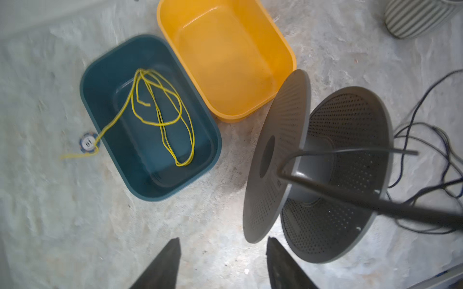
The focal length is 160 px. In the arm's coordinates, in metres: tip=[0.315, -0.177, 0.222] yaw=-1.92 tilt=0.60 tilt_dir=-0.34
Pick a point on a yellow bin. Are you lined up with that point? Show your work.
Yellow bin: pixel (226, 62)
Going straight down, the gripper lands at: (222, 198)
Offset right in the image ≈ 0.009 m
Offset up in the image ≈ 0.254 m
Image right, in the arm's axes = (cos(yaw), sin(yaw)) = (cos(-1.92), sin(-1.92)) = (-0.342, -0.940)
Image up, in the arm's axes = (-sin(yaw), cos(yaw)) = (0.940, -0.342)
Move = offset right * image right + offset up * image up = 0.009 * (-0.342, -0.940) + 0.254 * (0.940, -0.342) = (0.236, -0.095) m
New position = tip + move = (0.315, -0.177) + (0.236, -0.095) = (0.551, -0.272) m
Distance to move = sqrt(0.236^2 + (-0.095)^2) = 0.254 m
Lined up (within 0.02 m)? 0.254 >= 0.02, so no
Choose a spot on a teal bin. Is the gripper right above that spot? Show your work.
Teal bin: pixel (100, 75)
Going straight down, the gripper lands at: (222, 198)
Offset right in the image ≈ -0.211 m
Offset up in the image ≈ 0.206 m
Image right, in the arm's axes = (cos(yaw), sin(yaw)) = (cos(-1.92), sin(-1.92)) = (-0.342, -0.940)
Image up, in the arm's axes = (-sin(yaw), cos(yaw)) = (0.940, -0.342)
Move = offset right * image right + offset up * image up = -0.211 * (-0.342, -0.940) + 0.206 * (0.940, -0.342) = (0.266, 0.128) m
New position = tip + move = (0.315, -0.177) + (0.266, 0.128) = (0.581, -0.049) m
Distance to move = sqrt(0.266^2 + 0.128^2) = 0.295 m
Lined up (within 0.02 m)? 0.295 >= 0.02, so no
